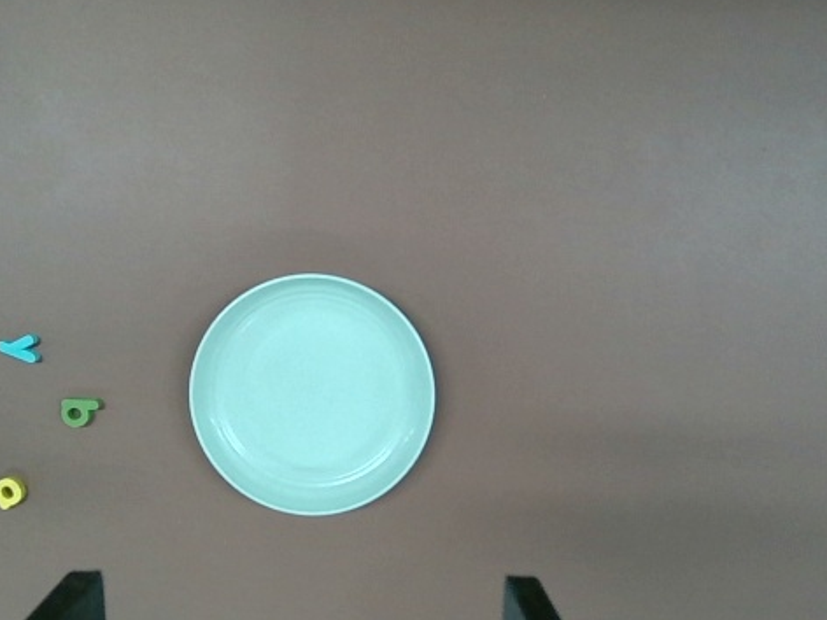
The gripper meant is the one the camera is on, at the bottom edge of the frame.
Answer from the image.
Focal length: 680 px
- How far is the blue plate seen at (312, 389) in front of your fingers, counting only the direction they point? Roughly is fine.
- about 40cm
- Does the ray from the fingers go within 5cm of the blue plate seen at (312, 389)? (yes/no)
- yes
